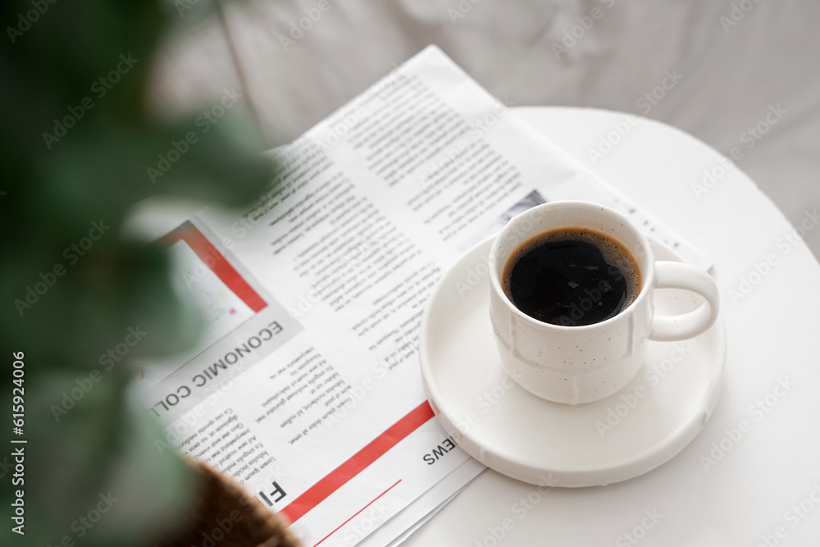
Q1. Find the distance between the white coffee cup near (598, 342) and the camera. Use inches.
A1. 20.2

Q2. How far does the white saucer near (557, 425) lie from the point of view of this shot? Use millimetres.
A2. 566

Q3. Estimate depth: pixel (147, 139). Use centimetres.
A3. 28.3

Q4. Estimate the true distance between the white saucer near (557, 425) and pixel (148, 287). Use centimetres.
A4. 32.2

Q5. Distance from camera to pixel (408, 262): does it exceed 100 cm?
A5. no

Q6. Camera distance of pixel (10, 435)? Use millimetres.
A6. 296

